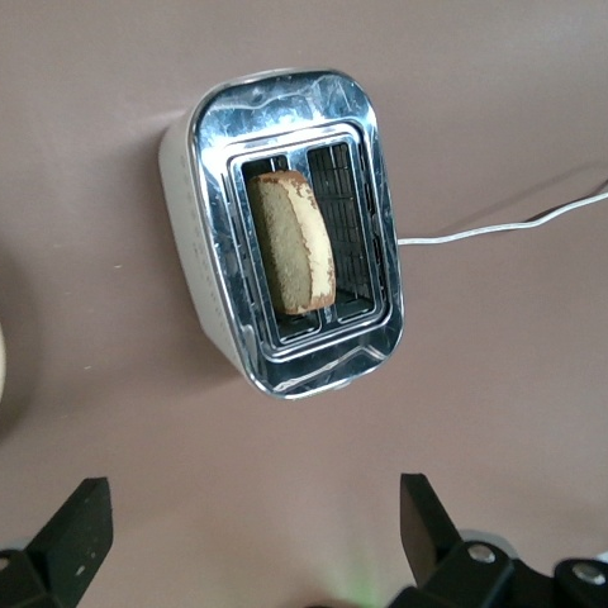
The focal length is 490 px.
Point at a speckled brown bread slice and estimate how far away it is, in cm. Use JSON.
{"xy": [293, 241], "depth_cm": 34.6}
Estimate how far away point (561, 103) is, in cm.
67.7
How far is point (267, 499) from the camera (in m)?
0.620
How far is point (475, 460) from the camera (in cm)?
74.7
